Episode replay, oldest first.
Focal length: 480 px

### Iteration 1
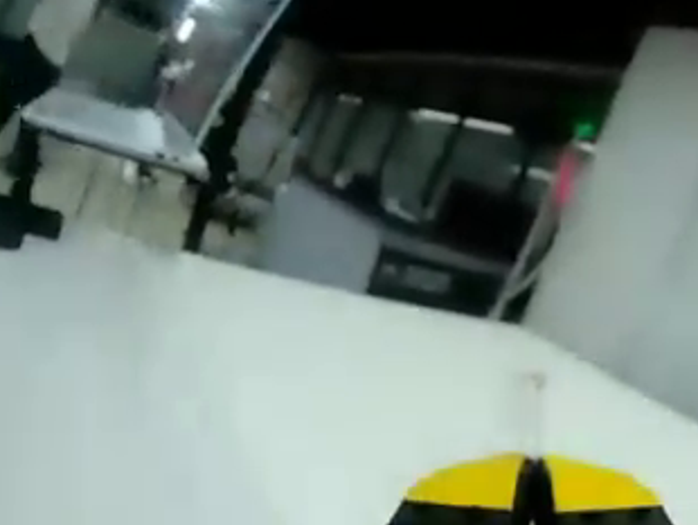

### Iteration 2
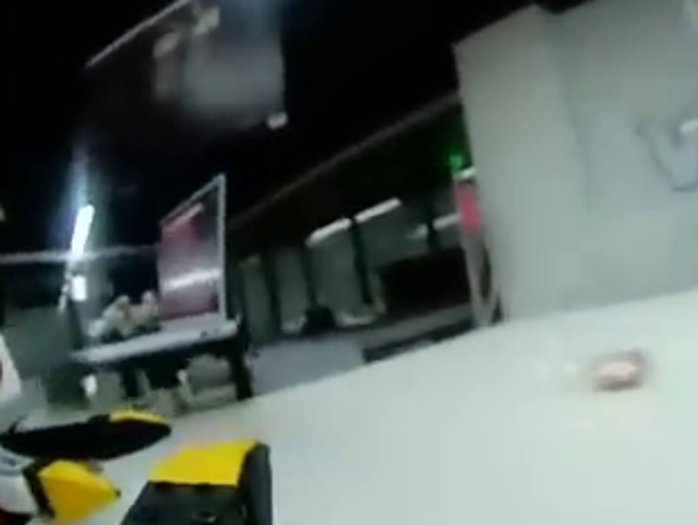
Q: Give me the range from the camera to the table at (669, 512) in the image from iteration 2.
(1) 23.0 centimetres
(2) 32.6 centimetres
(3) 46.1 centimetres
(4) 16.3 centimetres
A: 4
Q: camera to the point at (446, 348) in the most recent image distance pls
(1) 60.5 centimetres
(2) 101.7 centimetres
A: 2
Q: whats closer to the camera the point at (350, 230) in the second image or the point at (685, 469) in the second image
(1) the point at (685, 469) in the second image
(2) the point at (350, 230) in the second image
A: 1
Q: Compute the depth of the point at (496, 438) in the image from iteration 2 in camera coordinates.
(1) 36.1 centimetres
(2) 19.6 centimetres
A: 1
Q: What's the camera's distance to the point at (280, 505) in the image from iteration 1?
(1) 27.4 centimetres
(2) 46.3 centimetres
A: 1
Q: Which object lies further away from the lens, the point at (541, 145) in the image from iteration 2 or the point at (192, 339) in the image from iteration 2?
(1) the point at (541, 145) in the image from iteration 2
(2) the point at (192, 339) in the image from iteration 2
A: 1
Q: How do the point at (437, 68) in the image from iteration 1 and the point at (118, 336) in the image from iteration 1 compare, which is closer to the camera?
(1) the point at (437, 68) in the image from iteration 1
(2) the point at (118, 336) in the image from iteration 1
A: 2
